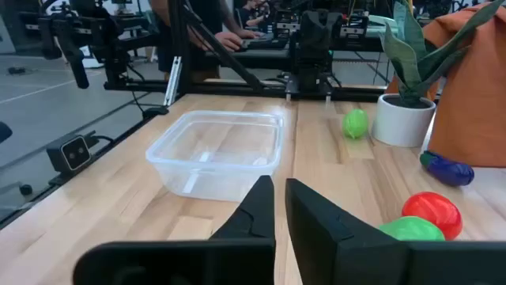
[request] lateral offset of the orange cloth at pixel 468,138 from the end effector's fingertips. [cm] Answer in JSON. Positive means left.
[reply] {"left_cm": -31}
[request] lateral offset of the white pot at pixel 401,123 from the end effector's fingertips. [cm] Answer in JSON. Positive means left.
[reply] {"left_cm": -26}
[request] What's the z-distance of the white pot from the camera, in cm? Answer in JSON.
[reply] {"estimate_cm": 46}
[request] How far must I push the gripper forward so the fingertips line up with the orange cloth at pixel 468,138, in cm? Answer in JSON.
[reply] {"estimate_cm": 26}
